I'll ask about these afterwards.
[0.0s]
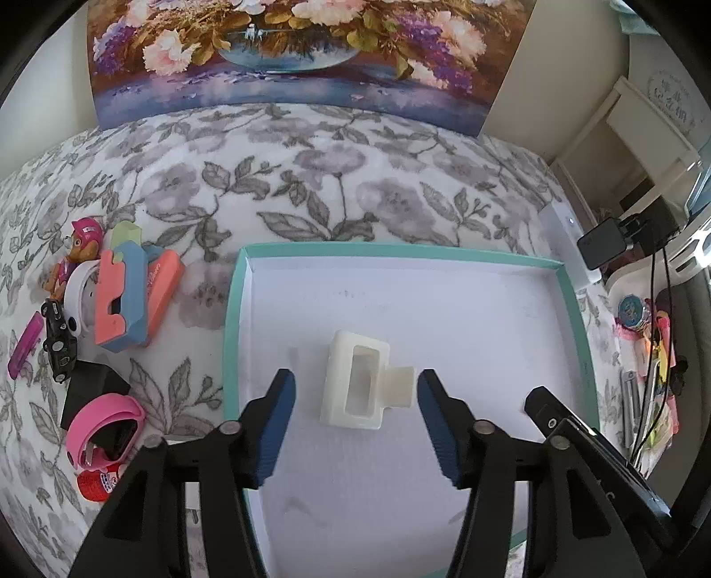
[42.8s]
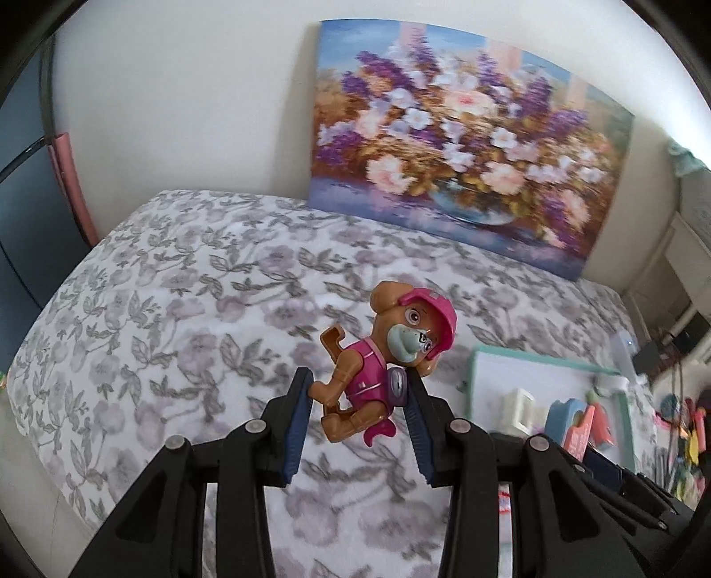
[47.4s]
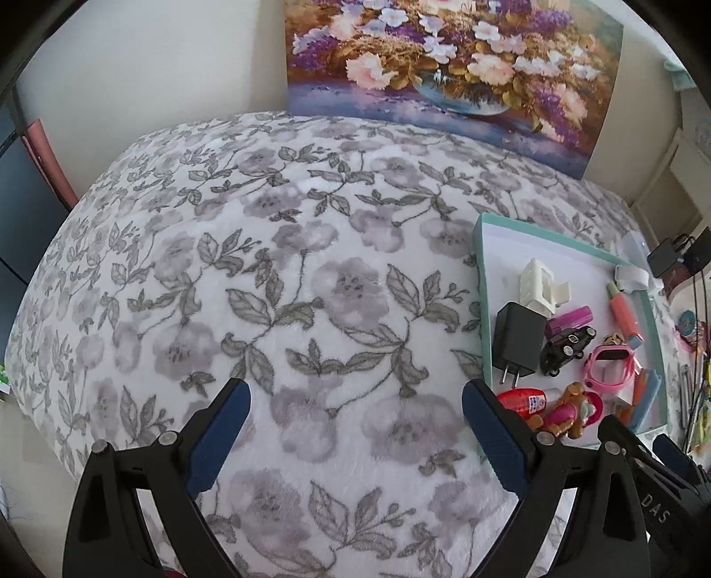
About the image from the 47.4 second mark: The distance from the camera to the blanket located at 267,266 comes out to 257mm.
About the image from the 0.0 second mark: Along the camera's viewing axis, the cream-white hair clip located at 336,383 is 135mm out.
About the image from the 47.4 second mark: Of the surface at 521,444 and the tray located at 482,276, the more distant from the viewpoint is the tray located at 482,276.
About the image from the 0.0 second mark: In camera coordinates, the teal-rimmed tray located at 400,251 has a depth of 183mm.
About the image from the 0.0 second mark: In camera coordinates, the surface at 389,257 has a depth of 187mm.
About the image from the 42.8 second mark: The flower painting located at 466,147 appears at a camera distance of 375mm.
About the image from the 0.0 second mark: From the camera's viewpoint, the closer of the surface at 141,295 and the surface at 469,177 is the surface at 141,295.
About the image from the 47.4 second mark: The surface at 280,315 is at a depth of 233mm.
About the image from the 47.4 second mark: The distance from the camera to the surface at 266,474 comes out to 171mm.
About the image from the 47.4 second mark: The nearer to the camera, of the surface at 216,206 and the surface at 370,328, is the surface at 370,328.
